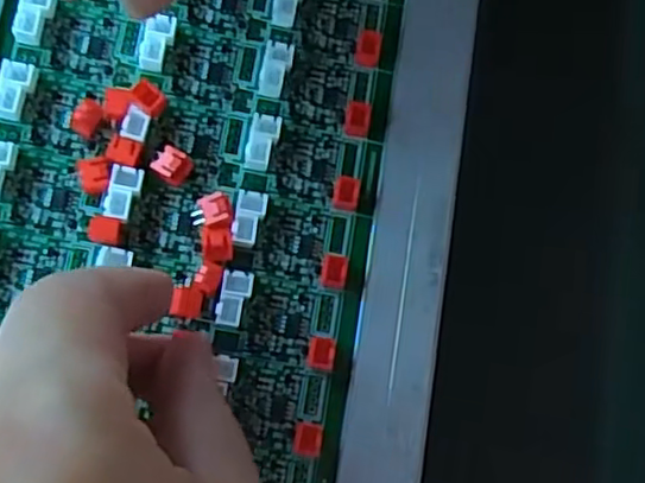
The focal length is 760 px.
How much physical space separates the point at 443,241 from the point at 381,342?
34mm

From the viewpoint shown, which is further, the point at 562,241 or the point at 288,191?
the point at 562,241

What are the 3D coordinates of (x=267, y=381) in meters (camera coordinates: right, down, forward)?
(-0.014, 0.037, 0.199)

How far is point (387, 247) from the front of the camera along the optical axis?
21.0 cm

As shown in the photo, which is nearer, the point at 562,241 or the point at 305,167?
the point at 305,167

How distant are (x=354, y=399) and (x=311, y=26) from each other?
10.7 cm

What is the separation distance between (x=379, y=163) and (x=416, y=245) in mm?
26

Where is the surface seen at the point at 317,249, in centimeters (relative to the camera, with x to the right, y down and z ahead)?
(-0.1, 0.2, 20.8)

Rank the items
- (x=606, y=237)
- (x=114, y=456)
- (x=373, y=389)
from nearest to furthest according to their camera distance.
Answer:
1. (x=114, y=456)
2. (x=373, y=389)
3. (x=606, y=237)

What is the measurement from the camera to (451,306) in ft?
1.527

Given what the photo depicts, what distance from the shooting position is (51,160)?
7.90 inches

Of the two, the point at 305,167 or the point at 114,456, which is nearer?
the point at 114,456

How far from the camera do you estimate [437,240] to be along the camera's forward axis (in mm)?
213

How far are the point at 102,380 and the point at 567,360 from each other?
382 mm

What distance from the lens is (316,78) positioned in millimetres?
218

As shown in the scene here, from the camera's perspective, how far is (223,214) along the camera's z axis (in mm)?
199

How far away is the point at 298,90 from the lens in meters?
0.217

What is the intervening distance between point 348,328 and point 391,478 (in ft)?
0.134

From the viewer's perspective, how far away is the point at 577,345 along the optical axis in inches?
17.80

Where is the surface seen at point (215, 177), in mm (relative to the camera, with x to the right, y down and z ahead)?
(-29, -18, 208)

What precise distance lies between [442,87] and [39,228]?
0.389ft

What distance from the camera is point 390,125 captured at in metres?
0.218

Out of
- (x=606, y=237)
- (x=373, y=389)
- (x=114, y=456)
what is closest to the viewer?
(x=114, y=456)
